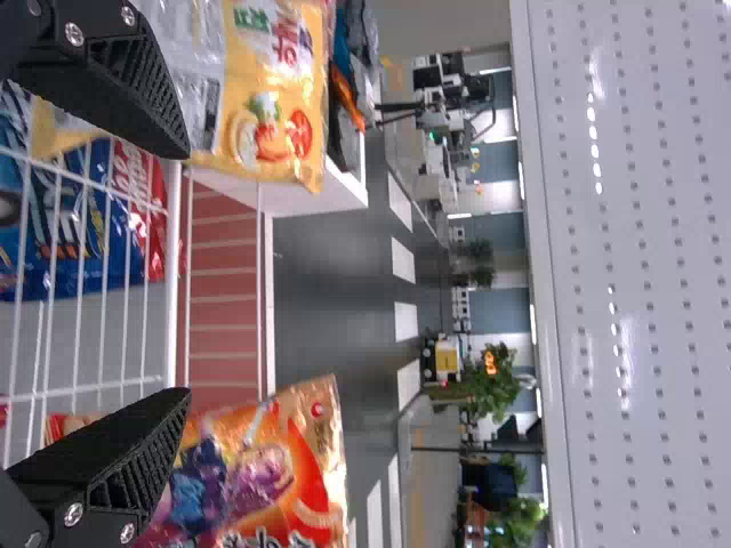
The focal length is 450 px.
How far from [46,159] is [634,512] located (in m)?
0.50

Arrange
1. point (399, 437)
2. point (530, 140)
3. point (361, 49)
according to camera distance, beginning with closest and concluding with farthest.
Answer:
point (530, 140)
point (361, 49)
point (399, 437)

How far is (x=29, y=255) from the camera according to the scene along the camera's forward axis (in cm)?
38.5

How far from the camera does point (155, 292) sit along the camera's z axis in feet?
1.47

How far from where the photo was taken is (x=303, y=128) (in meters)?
0.42

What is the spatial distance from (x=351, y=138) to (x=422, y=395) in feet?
18.68

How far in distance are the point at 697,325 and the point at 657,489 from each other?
12.3 cm

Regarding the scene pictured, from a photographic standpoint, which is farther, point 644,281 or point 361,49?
point 361,49

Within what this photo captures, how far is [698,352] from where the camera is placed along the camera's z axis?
326 mm

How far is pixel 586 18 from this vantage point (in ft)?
1.24

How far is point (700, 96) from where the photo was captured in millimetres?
350

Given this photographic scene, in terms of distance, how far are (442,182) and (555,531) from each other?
294.49 inches

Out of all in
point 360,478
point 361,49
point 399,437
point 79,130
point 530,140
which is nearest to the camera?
point 79,130

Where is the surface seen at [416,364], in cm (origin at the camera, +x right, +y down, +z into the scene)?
(67.4, 138.3, 665.1)

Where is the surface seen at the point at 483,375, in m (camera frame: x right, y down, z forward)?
(1.812, 1.668, 7.209)

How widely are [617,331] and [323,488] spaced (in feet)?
0.86

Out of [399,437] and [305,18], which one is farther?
[399,437]

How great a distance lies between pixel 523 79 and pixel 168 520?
0.45 meters

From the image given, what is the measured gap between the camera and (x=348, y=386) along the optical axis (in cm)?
426.3

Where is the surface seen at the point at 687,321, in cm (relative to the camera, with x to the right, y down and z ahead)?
(23.5, 3.7, 33.1)

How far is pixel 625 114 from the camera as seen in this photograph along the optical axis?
1.187 ft

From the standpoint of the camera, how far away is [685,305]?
1.092 ft

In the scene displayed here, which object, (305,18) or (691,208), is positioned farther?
(305,18)
